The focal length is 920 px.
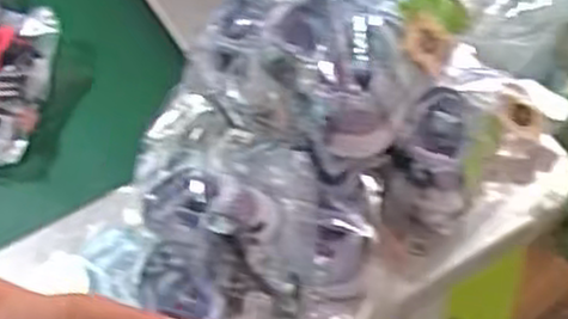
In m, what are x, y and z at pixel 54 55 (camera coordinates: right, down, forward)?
(-0.245, -0.112, 1.001)

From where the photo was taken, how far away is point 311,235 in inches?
29.46

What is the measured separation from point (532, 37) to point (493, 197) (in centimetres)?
50.5

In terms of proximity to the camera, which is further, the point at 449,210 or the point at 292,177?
the point at 449,210

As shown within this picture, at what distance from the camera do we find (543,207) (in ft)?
2.721

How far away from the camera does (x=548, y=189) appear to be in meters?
0.830

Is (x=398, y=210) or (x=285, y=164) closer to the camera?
(x=285, y=164)

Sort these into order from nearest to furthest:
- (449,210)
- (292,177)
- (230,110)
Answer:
(292,177) → (449,210) → (230,110)

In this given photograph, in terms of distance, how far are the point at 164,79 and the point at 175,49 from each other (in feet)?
0.117

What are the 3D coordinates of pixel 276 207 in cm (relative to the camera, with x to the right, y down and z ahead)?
(-0.5, 3.9, 75.6)

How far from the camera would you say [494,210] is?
0.818 meters

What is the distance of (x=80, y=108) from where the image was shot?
981 millimetres

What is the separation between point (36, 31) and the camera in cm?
97.4

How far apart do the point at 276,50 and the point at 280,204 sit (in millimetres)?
133

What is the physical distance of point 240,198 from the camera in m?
0.741

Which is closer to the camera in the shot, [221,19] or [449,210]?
[449,210]

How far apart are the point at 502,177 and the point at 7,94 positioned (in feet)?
1.593

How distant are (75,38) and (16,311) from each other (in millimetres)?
634

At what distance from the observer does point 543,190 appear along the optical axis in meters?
0.829

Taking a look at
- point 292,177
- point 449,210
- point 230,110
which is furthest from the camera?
point 230,110

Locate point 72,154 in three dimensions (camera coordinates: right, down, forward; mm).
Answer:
(-216, -6, 960)

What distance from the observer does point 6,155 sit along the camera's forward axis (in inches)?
35.92

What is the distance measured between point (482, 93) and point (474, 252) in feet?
0.470
